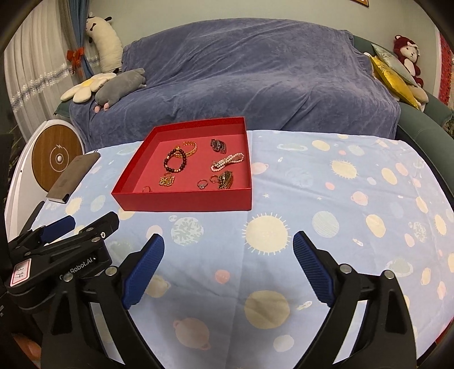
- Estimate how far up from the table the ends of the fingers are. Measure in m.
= 0.106
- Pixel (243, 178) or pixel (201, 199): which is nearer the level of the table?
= pixel (243, 178)
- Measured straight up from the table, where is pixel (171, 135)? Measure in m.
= 0.016
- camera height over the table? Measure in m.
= 0.223
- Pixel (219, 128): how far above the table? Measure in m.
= 0.021
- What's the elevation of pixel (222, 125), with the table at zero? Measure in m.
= 0.029
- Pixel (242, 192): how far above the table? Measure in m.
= 0.043
